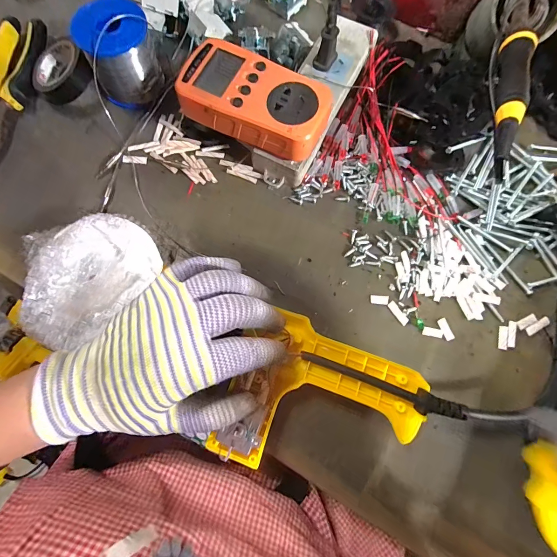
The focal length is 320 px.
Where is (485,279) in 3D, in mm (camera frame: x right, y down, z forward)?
(192, 1, 305)

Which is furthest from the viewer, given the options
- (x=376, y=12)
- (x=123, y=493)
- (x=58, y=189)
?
(x=376, y=12)

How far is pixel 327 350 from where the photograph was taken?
0.848 ft

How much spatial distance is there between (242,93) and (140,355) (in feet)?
0.724

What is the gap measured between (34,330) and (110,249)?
8.6 cm

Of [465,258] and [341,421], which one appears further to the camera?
[465,258]

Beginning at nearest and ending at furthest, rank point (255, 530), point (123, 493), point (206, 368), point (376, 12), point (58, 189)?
1. point (206, 368)
2. point (123, 493)
3. point (255, 530)
4. point (58, 189)
5. point (376, 12)

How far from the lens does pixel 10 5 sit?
14.08 inches

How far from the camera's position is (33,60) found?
0.311 metres

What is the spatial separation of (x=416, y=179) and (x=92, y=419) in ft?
1.104

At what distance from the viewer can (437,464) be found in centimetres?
26.7

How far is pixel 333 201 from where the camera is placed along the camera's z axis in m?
0.315

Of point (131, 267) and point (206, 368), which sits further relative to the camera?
point (131, 267)

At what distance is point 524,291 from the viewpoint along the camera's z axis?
12.09 inches

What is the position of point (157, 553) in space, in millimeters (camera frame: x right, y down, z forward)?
(-70, 157, 178)

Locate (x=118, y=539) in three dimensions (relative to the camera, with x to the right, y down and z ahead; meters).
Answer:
(-0.092, 0.150, 0.177)

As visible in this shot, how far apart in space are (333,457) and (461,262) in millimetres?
213

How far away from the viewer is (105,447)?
34.4cm

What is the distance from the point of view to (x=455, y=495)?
0.265m

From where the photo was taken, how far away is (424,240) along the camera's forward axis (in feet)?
1.018

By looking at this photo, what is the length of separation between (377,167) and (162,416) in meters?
0.286

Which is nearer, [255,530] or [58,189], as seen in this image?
[255,530]

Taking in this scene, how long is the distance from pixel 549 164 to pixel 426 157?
127mm
